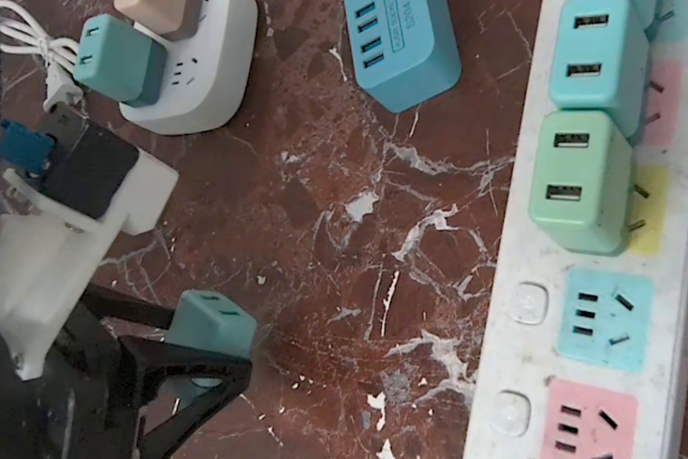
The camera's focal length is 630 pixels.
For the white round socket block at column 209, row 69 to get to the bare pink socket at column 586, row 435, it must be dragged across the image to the right.
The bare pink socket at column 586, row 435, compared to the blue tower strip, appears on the right side in the image.
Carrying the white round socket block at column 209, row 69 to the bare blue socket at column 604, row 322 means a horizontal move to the right in the frame.
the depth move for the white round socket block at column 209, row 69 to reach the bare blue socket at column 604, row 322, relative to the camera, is closer
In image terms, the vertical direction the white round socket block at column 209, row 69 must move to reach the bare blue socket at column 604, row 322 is down.
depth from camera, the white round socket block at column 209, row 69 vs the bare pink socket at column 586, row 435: farther
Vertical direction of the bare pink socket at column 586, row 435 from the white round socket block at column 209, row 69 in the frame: down
